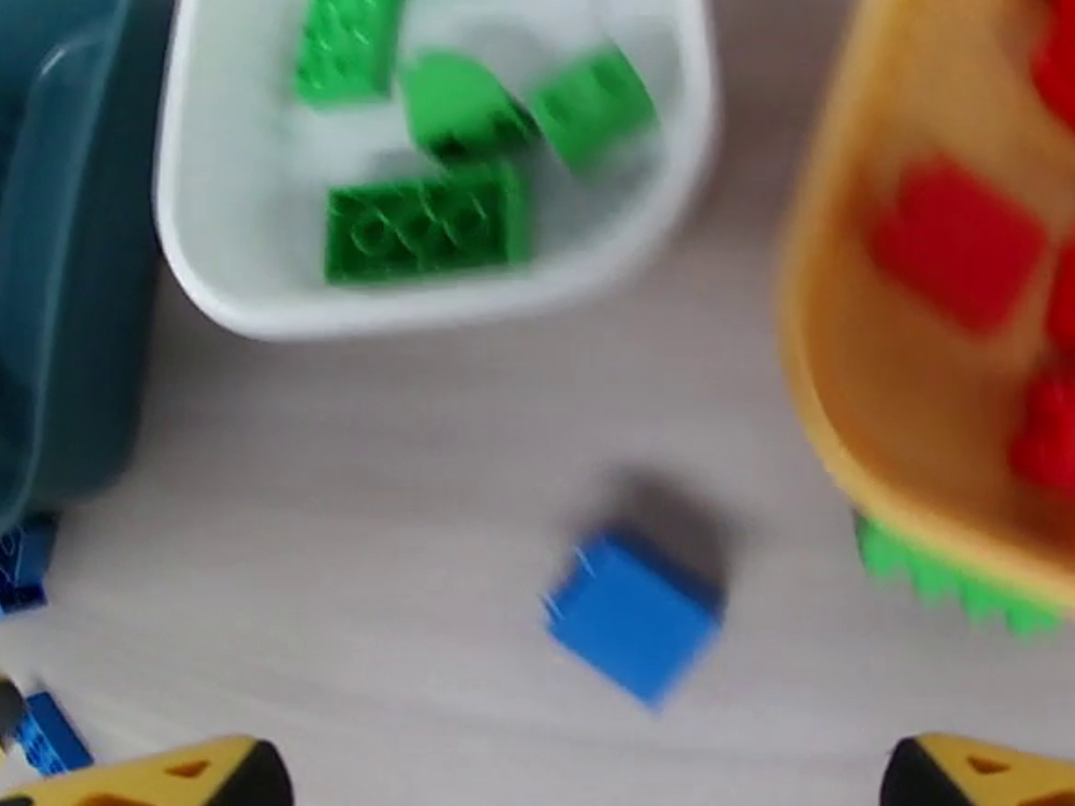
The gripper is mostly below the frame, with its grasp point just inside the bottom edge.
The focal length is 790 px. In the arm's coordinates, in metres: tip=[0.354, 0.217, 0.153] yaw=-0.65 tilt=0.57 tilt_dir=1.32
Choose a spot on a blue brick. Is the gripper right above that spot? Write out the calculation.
Blue brick: at (633, 615)
Spot straight below the gripper: (712, 613)
Gap right in the picture ≈ -0.020 m
Gap up in the picture ≈ 0.000 m
Picture right, in the arm's axes = (cos(yaw), sin(yaw)) = (cos(-0.65), sin(-0.65)) = (0.796, -0.605)
Picture up, in the arm's axes = (-sin(yaw), cos(yaw)) = (0.605, 0.796)
Move = gap right · picture right + gap up · picture up = -0.020 · (0.796, -0.605) + 0.000 · (0.605, 0.796) = (-0.016, 0.012) m
New position = tip + move = (0.354, 0.217) + (-0.016, 0.012) = (0.338, 0.229) m
Length of the move = √((-0.016)² + 0.012²) = 0.02000 m
Lined up (within 0.02 m)? 0.02000 ≥ 0.02, so no
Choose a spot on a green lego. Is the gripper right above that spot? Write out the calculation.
Green lego: at (592, 104)
Spot straight below the gripper: (712, 613)
Gap right in the picture ≈ -0.030 m
Gap up in the picture ≈ 0.138 m
Picture right, in the arm's axes = (cos(yaw), sin(yaw)) = (cos(-0.65), sin(-0.65)) = (0.796, -0.605)
Picture up, in the arm's axes = (-sin(yaw), cos(yaw)) = (0.605, 0.796)
Move = gap right · picture right + gap up · picture up = -0.030 · (0.796, -0.605) + 0.138 · (0.605, 0.796) = (0.060, 0.128) m
New position = tip + move = (0.354, 0.217) + (0.060, 0.128) = (0.414, 0.345) m
Length of the move = √(0.060² + 0.128²) = 0.141 m
Lined up (within 0.02 m)? 0.141 ≥ 0.02, so no
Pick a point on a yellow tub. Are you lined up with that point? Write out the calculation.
Yellow tub: at (909, 404)
Spot straight below the gripper: (712, 613)
Gap right in the picture ≈ 0.054 m
Gap up in the picture ≈ 0.054 m
Picture right, in the arm's axes = (cos(yaw), sin(yaw)) = (cos(-0.65), sin(-0.65)) = (0.796, -0.605)
Picture up, in the arm's axes = (-sin(yaw), cos(yaw)) = (0.605, 0.796)
Move = gap right · picture right + gap up · picture up = 0.054 · (0.796, -0.605) + 0.054 · (0.605, 0.796) = (0.076, 0.010) m
New position = tip + move = (0.354, 0.217) + (0.076, 0.010) = (0.430, 0.227) m
Length of the move = √(0.076² + 0.010²) = 0.077 m
Lined up (within 0.02 m)? 0.077 ≥ 0.02, so no
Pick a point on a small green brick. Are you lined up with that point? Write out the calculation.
Small green brick: at (351, 34)
Spot straight below the gripper: (712, 613)
Gap right in the picture ≈ -0.116 m
Gap up in the picture ≈ 0.183 m
Picture right, in the arm's axes = (cos(yaw), sin(yaw)) = (cos(-0.65), sin(-0.65)) = (0.796, -0.605)
Picture up, in the arm's axes = (-sin(yaw), cos(yaw)) = (0.605, 0.796)
Move = gap right · picture right + gap up · picture up = -0.116 · (0.796, -0.605) + 0.183 · (0.605, 0.796) = (0.018, 0.216) m
New position = tip + move = (0.354, 0.217) + (0.018, 0.216) = (0.372, 0.433) m
Length of the move = √(0.018² + 0.216²) = 0.217 m
Lined up (within 0.02 m)? 0.217 ≥ 0.02, so no
